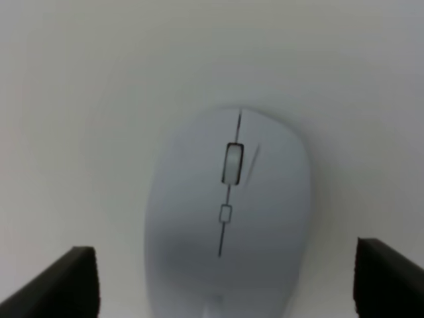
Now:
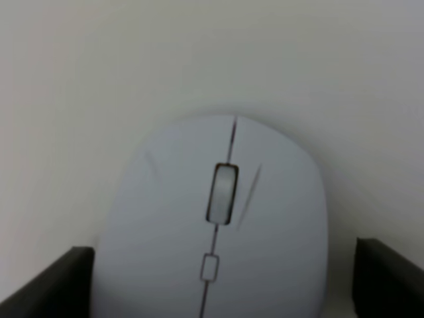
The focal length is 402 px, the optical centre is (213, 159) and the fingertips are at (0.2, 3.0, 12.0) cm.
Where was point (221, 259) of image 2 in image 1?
[233, 207]
